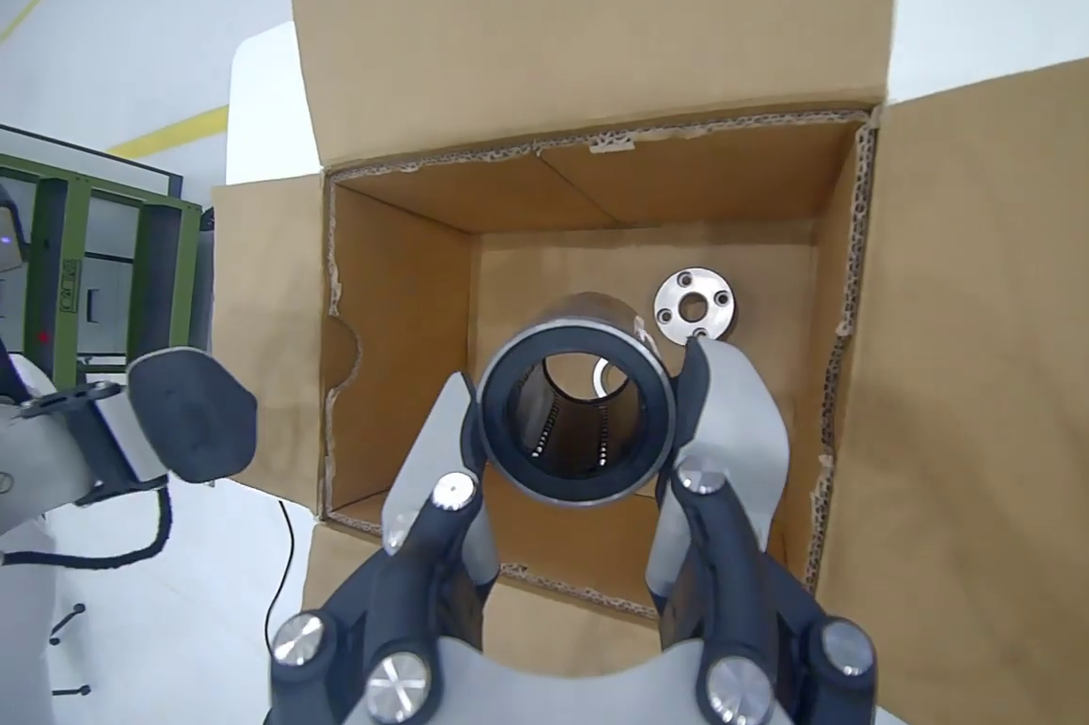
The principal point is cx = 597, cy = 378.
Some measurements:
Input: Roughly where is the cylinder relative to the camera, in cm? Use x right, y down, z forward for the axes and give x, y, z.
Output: (-0.4, 1.7, 13.2)
